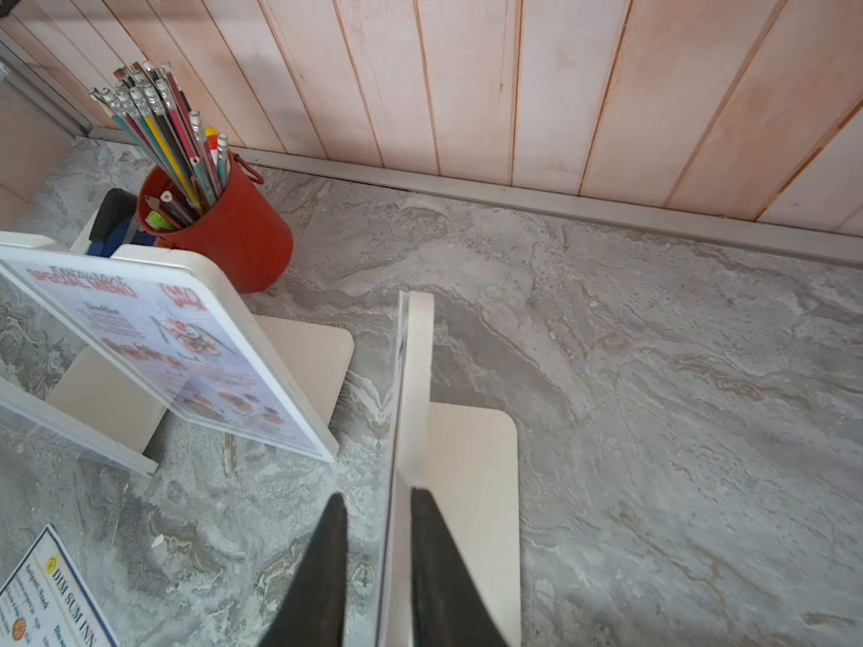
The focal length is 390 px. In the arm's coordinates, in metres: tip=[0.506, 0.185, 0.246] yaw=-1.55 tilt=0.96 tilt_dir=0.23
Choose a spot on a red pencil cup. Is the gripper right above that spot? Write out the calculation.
Red pencil cup: pixel (243, 236)
Spot straight below the gripper: (385, 515)
Error right in the picture ≈ -0.178 m
Error up in the picture ≈ 0.203 m
Picture right, in the arm's axes = (cos(yaw), sin(yaw)) = (cos(-1.55), sin(-1.55)) = (0.021, -1.000)
Picture up, in the arm's axes = (-sin(yaw), cos(yaw)) = (1.000, 0.021)
Move = error right × picture right + error up × picture up = -0.178 × (0.021, -1.000) + 0.203 × (1.000, 0.021) = (0.199, 0.182) m
Goal = tip + move = (0.506, 0.185) + (0.199, 0.182) = (0.705, 0.367) m
Length of the move = √(0.199² + 0.182²) = 0.270 m
Lined up (within 0.02 m)? 0.270 ≥ 0.02, so no
